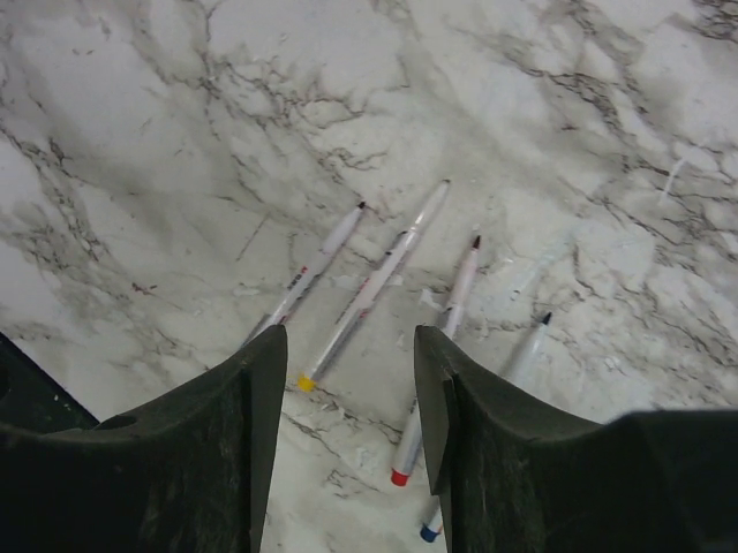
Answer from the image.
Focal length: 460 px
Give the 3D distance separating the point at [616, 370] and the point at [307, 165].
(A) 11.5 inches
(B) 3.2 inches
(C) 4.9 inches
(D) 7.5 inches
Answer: D
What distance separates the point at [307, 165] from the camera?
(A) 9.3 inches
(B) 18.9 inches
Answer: A
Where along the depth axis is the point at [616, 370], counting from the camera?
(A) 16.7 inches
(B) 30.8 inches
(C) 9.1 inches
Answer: C
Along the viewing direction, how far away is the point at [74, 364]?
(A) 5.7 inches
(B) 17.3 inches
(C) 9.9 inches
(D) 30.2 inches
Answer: C
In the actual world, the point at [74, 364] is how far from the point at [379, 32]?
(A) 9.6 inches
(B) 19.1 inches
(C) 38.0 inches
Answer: A
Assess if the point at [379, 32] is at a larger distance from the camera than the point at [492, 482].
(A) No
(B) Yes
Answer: B
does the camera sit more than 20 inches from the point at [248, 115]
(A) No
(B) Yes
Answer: A
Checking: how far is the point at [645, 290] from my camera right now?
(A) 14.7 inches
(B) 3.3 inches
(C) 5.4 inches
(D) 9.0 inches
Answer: D
